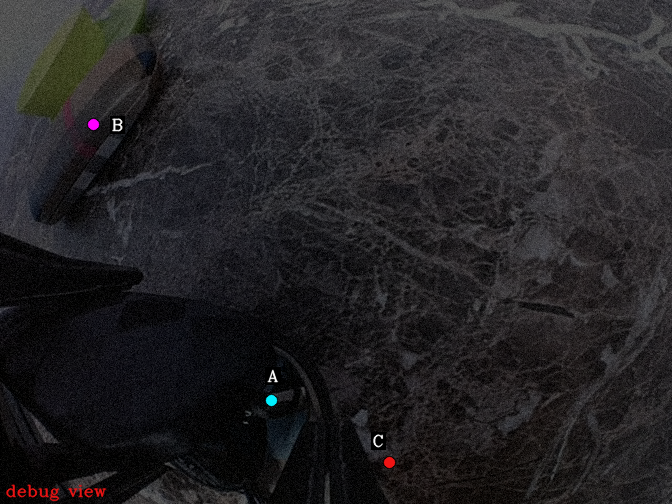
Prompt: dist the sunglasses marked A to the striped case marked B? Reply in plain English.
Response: It comes to 189 mm.

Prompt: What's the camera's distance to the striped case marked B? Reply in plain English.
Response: I'd say 176 mm.

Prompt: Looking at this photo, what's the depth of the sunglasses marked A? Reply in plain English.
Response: Its depth is about 98 mm.

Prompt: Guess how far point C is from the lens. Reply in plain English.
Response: It's 99 mm away.

